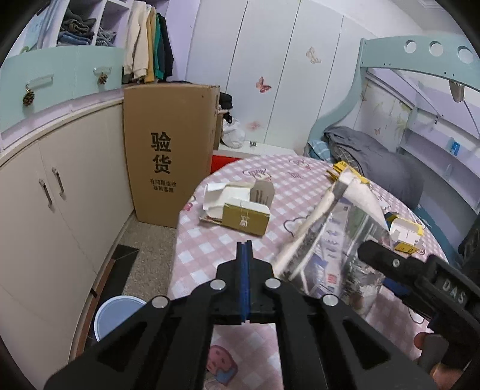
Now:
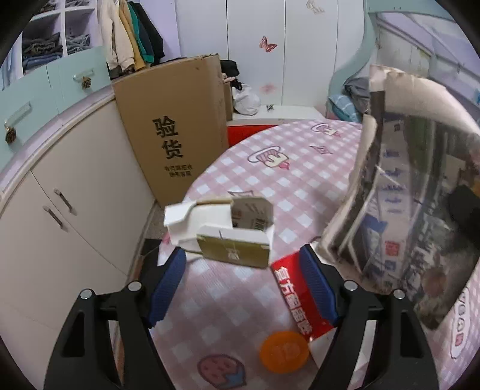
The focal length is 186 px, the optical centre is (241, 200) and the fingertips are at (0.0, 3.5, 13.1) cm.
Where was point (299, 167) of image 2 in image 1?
[278, 182]
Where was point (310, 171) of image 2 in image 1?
[285, 186]
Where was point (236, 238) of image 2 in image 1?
[250, 208]
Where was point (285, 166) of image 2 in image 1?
[268, 180]
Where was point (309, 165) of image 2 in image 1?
[285, 182]
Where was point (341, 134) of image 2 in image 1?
[311, 167]
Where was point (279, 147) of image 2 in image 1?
[265, 169]
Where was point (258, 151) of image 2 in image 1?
[250, 169]
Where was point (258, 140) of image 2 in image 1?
[249, 162]
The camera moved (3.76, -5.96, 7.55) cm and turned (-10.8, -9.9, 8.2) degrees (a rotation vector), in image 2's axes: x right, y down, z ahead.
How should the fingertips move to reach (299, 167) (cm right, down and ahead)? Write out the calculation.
In image 1: (278, 182)
Lens distortion: small
Corrected for the turn = (278, 182) rotated by (10.8, 9.9, -8.2) degrees = (309, 136)
Parallax in y = 136 - 167 = -31 px
Pixels from centre = 136 - 200 = -64 px
Depth = (focal length × move down - pixels from centre × move ahead) / parallax = (186 × (-5.96) - (-64) × 7.55) / (-31) = (-1108.56 - (-483.2)) / (-31) = -625.36 / (-31) = 20.2 cm
Right of the camera ≈ 6.7 cm
Down from the camera ≈ -3.8 cm
From the fingertips = (right, down, depth) - fingertips = (6.7, -3.8, 20.2) - (0.0, 3.5, 13.1) = (6.7, -7.3, 7.1) cm
Is that point where the fingertips would close? no
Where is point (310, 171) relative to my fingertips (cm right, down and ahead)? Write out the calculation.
In image 1: (285, 186)
Lens distortion: small
Corrected for the turn = (285, 186) rotated by (10.8, 9.9, -8.2) degrees = (318, 139)
Parallax in y = 139 - 171 = -32 px
Pixels from centre = 139 - 200 = -61 px
Depth = (focal length × move down - pixels from centre × move ahead) / parallax = (186 × (-5.96) - (-61) × 7.55) / (-32) = (-1108.56 - (-460.55)) / (-32) = -648.01 / (-32) = 20.3 cm
Right of the camera ≈ 8.0 cm
Down from the camera ≈ -3.4 cm
From the fingertips = (right, down, depth) - fingertips = (8.0, -3.4, 20.3) - (0.0, 3.5, 13.1) = (8.0, -6.9, 7.2) cm
Is that point where the fingertips would close? no
